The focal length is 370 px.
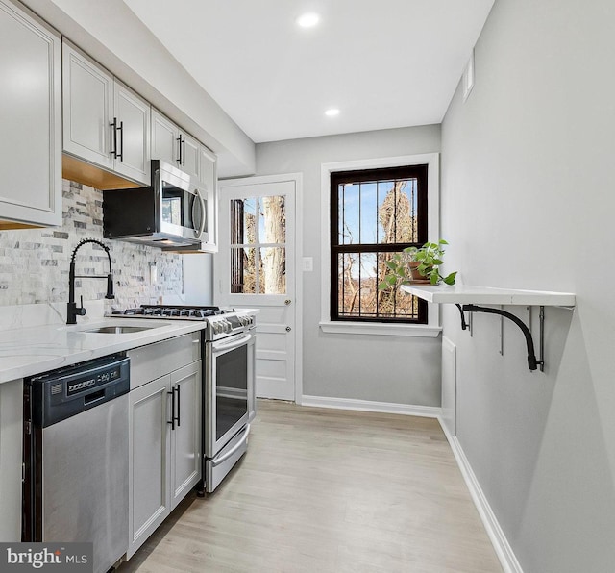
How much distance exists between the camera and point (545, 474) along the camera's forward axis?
124 centimetres

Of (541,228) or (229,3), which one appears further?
(229,3)

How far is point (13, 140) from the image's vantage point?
1.39 meters

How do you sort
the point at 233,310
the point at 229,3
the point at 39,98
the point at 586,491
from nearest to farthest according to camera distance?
the point at 586,491 → the point at 39,98 → the point at 229,3 → the point at 233,310

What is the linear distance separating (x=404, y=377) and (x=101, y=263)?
2.60 meters

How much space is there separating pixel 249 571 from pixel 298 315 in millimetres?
2239

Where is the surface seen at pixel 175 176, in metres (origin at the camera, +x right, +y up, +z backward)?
(-0.85, 0.71, -2.36)

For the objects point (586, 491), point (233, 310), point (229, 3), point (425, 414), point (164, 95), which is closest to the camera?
point (586, 491)

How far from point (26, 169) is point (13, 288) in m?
0.62

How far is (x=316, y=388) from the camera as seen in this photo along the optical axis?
3527 millimetres

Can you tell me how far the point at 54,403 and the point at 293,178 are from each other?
2865mm

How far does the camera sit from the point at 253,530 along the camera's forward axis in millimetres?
1760

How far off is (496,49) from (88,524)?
2.63m

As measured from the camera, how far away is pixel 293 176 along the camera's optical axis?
139 inches

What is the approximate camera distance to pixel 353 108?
2918mm

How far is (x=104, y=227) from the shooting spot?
232 cm

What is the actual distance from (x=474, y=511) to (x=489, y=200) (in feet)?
5.32

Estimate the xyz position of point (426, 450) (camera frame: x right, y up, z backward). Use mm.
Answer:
(849, -1172, -2615)

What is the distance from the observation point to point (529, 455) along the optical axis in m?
1.37

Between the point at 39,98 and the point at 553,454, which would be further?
the point at 39,98

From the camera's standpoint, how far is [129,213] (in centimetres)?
227

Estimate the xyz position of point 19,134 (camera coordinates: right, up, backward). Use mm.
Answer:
(-1114, 589, -1414)
